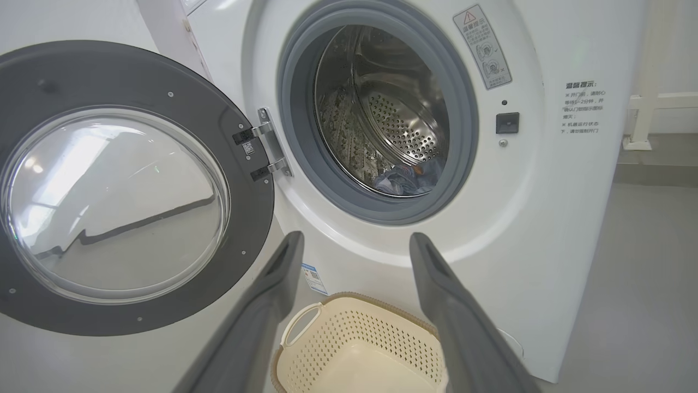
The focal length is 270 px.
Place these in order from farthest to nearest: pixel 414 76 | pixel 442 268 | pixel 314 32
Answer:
pixel 414 76 > pixel 314 32 > pixel 442 268

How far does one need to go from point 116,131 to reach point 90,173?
0.217 feet

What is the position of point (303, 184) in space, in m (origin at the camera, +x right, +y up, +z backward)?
(-0.086, 0.023, -0.547)

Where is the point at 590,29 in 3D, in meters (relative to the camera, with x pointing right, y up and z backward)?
(0.194, 0.131, -0.198)

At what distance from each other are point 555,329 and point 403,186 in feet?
1.15

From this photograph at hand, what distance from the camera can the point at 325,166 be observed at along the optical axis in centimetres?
53.3

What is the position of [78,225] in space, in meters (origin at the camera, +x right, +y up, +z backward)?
(-0.363, -0.040, -0.351)

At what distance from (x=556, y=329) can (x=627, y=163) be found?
0.76 metres

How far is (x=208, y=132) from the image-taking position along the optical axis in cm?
43.8

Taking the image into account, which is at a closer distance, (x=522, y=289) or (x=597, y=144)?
(x=597, y=144)

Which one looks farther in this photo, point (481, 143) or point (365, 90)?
point (365, 90)

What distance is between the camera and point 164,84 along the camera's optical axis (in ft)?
1.27

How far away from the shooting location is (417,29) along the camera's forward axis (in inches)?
11.21

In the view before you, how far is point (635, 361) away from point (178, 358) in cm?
96.0

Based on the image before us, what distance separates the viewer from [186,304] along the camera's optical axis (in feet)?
1.59

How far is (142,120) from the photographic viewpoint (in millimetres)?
383

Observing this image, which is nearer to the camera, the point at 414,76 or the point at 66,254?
the point at 66,254

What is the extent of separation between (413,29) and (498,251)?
28.9 cm

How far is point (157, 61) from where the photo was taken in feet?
1.23

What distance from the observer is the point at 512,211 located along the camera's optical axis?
31.4cm

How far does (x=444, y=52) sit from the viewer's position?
11.05 inches

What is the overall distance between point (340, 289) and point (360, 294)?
0.10 metres

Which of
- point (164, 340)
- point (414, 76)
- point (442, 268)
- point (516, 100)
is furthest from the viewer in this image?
point (164, 340)
